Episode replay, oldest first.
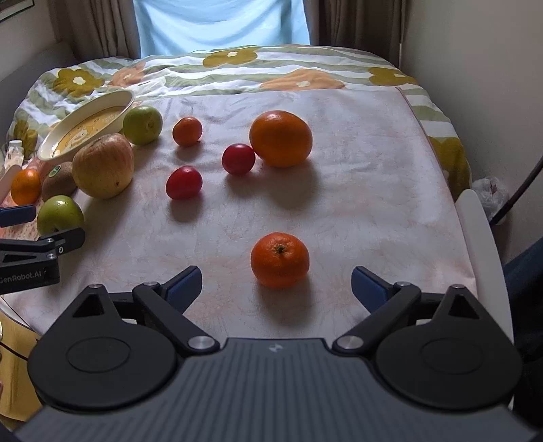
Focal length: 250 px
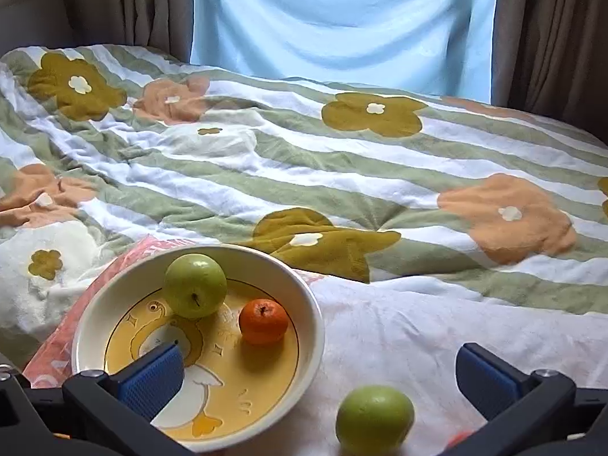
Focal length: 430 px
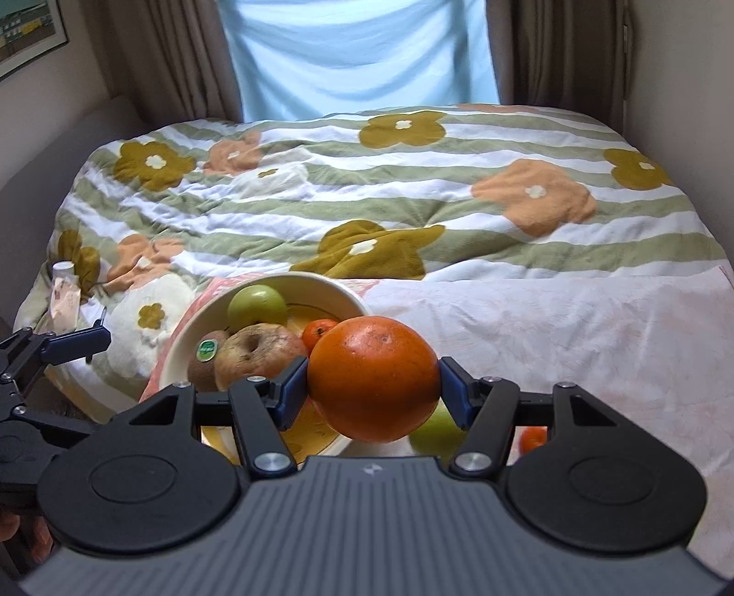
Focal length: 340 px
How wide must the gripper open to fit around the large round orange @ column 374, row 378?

50 mm.

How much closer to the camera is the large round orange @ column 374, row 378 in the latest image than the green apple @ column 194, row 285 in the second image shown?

216 mm.

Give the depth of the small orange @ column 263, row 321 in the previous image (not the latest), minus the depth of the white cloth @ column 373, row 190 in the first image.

104 mm.

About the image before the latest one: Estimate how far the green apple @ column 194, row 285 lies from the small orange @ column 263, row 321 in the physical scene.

63 mm.

